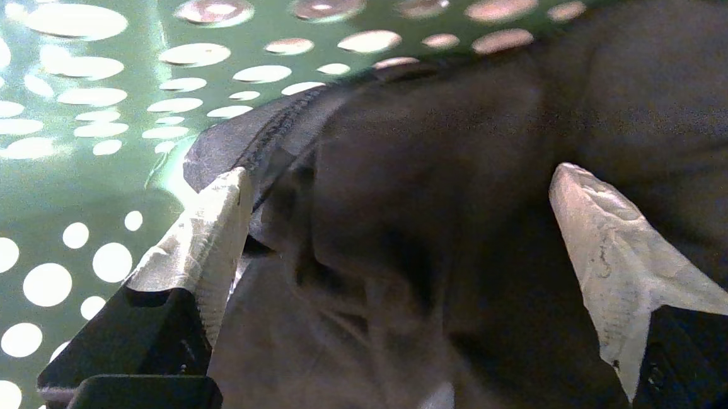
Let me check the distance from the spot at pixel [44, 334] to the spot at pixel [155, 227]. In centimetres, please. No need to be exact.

approximately 7 cm

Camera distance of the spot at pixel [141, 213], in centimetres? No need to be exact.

approximately 21 cm

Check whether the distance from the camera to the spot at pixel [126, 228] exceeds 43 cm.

no

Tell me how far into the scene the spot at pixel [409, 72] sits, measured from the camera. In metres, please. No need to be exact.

approximately 0.13 m

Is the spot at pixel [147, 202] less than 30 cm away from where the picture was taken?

yes

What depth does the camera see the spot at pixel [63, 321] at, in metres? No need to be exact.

approximately 0.18 m

